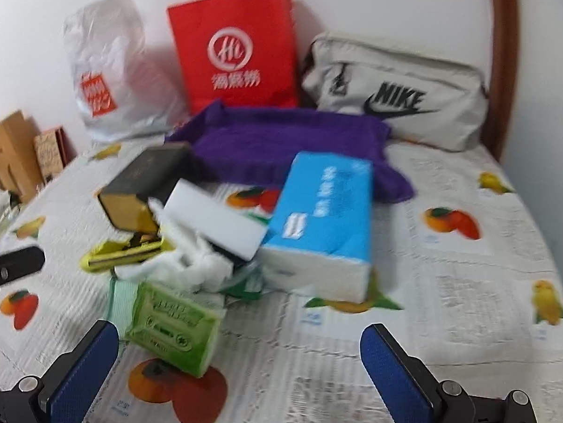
<question>Which is more compact in actual size, the blue tissue pack seen at (315,251) or the green tissue pack seen at (177,325)?</question>
<answer>the green tissue pack</answer>
<question>Determine whether the purple towel seen at (245,146) is down or up from the red paper bag seen at (234,40) in the image.</question>
<answer>down</answer>
<question>Taking the blue tissue pack seen at (315,251) as the fixed target, in which direction, right or left, must the white plastic bag seen at (125,97) travel within the frame?</question>
<answer>right</answer>
<question>Which 3D move takes the blue tissue pack seen at (315,251) to the purple towel seen at (245,146), stated as camera left/right, up/down and forward/back distances? (Unit: m)</question>
<answer>0.047 m left, 0.165 m up, 0.251 m forward</answer>
